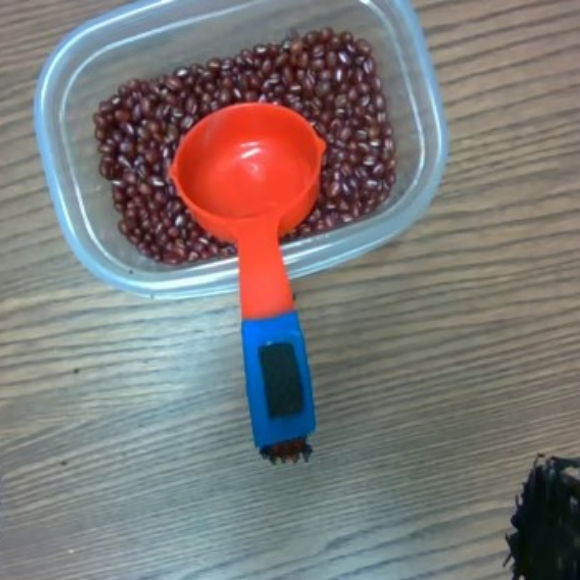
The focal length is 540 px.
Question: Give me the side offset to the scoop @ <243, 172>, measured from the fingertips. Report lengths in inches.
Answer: left 0.4 inches

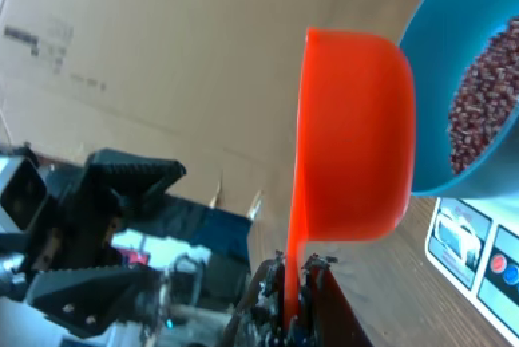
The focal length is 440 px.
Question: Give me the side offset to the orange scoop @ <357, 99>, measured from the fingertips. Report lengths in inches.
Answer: right 0.5 inches

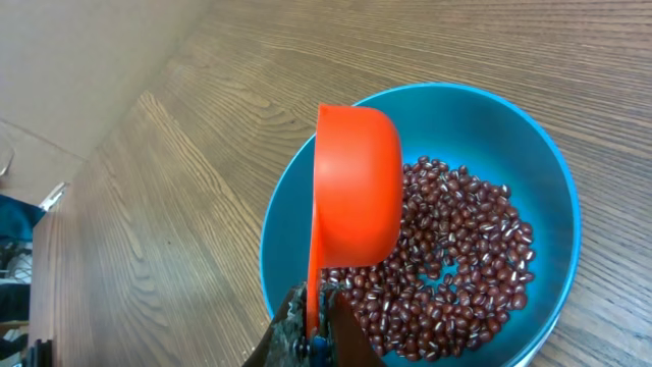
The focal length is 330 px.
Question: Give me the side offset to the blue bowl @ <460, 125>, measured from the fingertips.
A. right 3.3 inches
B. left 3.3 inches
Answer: A.

